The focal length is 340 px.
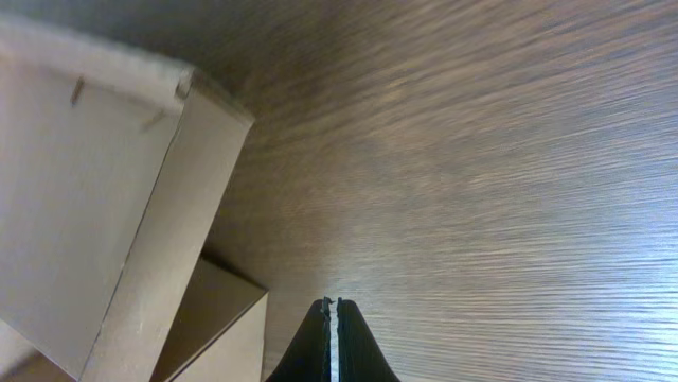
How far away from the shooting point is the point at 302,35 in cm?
15.8

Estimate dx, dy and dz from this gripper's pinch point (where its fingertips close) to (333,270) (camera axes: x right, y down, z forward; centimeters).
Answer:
(-0.1, 1.1, 10.1)

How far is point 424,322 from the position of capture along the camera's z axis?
179 millimetres

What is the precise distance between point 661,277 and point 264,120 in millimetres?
181

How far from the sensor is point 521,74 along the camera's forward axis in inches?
4.90

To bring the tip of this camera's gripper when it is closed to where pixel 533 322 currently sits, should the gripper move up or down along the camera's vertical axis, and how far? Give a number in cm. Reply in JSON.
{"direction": "down", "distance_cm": 2.4}

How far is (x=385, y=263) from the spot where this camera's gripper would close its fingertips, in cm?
8.7

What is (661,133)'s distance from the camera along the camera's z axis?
112mm

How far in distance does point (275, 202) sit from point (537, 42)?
144 millimetres

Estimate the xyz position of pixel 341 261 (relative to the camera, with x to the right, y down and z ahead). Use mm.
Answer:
(3, 40, 191)

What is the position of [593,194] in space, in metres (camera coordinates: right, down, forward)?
(0.096, 0.002, 0.127)

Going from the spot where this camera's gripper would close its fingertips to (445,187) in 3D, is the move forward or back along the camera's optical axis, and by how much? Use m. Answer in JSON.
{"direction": "forward", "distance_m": 0.056}

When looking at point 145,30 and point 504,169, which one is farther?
point 145,30

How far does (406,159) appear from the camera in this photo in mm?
155

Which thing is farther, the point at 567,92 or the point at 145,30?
the point at 145,30

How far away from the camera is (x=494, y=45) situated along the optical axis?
12.5 centimetres

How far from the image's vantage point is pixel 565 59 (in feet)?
0.385

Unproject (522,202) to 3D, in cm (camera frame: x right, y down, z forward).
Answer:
(7.6, 0.5, 13.9)

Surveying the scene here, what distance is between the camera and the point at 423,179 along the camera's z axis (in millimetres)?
154

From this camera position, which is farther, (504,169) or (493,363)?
(493,363)

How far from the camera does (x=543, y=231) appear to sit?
0.138 m

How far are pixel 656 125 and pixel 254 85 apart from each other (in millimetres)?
165

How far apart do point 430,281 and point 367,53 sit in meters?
0.111

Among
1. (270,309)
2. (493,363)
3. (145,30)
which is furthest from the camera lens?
(270,309)

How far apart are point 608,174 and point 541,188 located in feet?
0.070

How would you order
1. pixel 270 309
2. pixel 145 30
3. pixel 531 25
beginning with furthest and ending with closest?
pixel 270 309 → pixel 145 30 → pixel 531 25

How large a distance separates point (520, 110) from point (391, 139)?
0.171 ft
